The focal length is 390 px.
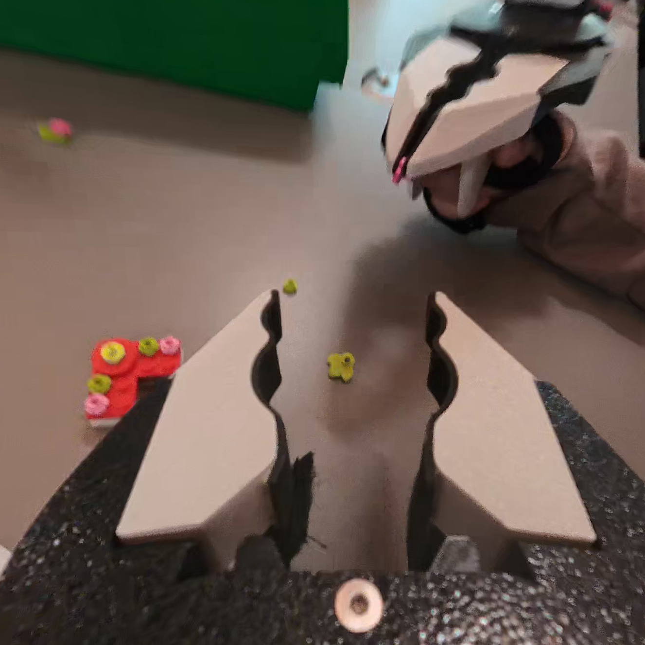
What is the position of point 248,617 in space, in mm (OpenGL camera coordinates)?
(-9, -37, -48)

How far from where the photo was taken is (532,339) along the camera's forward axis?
0.771 feet

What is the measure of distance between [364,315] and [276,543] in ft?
0.395

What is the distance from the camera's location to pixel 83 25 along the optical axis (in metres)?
0.275

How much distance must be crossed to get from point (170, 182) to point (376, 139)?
0.175 meters

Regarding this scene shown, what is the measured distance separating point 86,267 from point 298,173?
0.489ft

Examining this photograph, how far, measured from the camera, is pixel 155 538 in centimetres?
6.2

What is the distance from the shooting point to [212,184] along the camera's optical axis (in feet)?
0.840

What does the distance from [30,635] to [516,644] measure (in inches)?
2.39

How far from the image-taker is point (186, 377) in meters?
0.095

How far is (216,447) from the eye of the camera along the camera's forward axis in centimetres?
7.6

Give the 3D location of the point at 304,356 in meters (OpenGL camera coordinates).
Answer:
(-0.008, -0.018, -0.197)

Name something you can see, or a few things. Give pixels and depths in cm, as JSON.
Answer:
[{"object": "grey table", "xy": [39, 246], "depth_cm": 20.4}, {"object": "smaller lime stud", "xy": [289, 286], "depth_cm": 21.5}, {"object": "flower", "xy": [56, 130], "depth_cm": 24.4}, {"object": "red L-shaped assembly", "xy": [125, 376], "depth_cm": 16.3}]

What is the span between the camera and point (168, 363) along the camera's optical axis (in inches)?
6.62

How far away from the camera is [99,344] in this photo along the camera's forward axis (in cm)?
16.6
